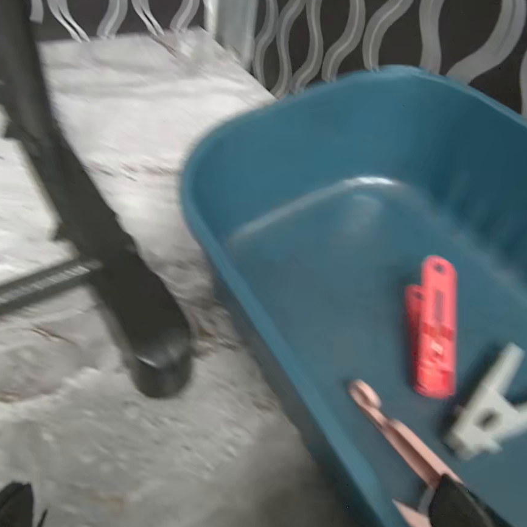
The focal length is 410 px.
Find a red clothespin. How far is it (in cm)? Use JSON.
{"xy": [432, 299], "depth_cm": 19.0}
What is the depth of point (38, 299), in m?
0.202
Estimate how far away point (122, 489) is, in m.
0.153
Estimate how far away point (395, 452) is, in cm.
17.1
